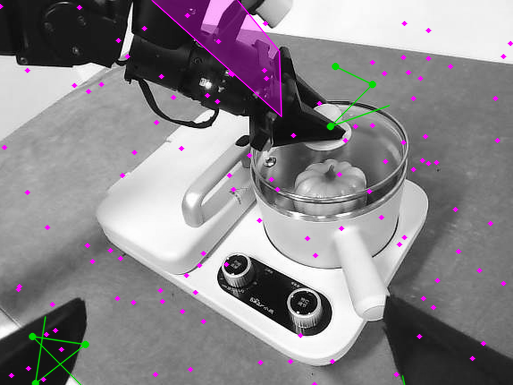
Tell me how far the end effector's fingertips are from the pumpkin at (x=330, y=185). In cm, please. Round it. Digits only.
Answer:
34
